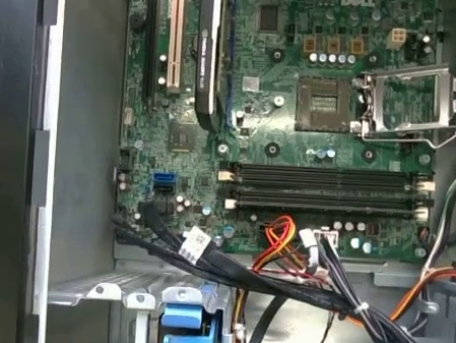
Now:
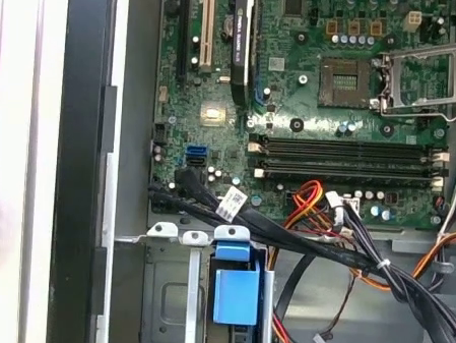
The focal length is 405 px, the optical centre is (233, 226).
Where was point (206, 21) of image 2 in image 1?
[174, 38]
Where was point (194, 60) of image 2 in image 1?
[161, 80]
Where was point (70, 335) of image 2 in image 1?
out of view
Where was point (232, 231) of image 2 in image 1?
[182, 293]
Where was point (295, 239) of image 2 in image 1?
[264, 283]
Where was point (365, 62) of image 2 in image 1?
[345, 82]
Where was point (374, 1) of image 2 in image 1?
[355, 16]
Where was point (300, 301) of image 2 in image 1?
[274, 337]
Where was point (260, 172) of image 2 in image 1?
[231, 203]
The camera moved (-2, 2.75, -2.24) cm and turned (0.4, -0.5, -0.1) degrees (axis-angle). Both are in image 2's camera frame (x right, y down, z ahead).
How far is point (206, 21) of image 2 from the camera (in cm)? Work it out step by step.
Match in image 1: (174, 38)
Lens distortion: small
With the camera's turn undone = (174, 38) rotated by (-0.4, 0.5, 0.1) degrees = (178, 42)
Parallax in x = 178 - 206 = -28 px
Pixels from centre = 178 - 233 = -55 px
Depth = (focal length * move right - pixels from centre * move ahead) / parallax = (405 * (-2) - (-55) * (-2.24)) / (-28) = (-810 - 123.2) / (-28) = -933.2 / (-28) = 33.3 cm
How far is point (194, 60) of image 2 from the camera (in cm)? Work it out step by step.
Match in image 1: (161, 80)
Lens distortion: small
With the camera's turn undone = (161, 80) rotated by (-0.4, 0.5, 0.1) degrees = (165, 83)
Parallax in x = 165 - 194 = -29 px
Pixels from centre = 165 - 233 = -68 px
Depth = (focal length * move right - pixels from centre * move ahead) / parallax = (405 * (-2) - (-68) * (-2.24)) / (-29) = (-810 - 152.32) / (-29) = -962.32 / (-29) = 33.2 cm
